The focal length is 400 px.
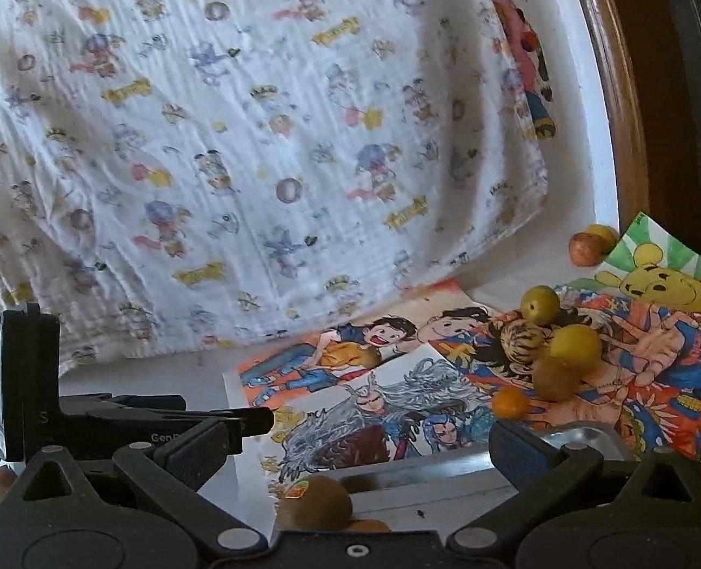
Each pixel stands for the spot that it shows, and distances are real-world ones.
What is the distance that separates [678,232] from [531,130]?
389 mm

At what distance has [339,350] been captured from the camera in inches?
23.14

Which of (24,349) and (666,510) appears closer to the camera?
(666,510)

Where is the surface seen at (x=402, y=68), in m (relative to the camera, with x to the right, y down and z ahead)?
(0.072, -0.313, 0.521)

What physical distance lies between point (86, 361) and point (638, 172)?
0.978 m

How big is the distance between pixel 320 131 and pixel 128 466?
519mm

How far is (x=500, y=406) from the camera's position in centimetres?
36.1

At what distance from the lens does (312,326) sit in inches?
23.74

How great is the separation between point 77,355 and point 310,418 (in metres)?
0.385

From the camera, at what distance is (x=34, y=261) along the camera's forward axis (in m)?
0.474

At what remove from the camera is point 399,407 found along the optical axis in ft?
1.406

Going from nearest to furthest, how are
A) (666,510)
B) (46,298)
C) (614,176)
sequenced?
(666,510)
(46,298)
(614,176)

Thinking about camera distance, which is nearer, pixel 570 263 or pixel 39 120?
pixel 39 120

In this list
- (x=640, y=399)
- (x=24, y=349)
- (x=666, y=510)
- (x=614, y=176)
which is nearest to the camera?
(x=666, y=510)

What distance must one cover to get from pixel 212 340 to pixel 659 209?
2.696 feet

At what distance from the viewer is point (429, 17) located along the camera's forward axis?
0.503 m

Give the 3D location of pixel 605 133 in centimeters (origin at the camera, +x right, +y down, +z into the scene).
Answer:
(47.9, -30.2, 62.1)

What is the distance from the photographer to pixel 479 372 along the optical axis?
17.77 inches

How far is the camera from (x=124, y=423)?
17.0cm

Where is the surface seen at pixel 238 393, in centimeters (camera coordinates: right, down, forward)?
(-15.8, 15.0, 53.8)

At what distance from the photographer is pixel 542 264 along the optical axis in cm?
69.2

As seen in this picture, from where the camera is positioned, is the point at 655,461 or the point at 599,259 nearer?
the point at 655,461

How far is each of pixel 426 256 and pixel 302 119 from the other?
0.275 meters
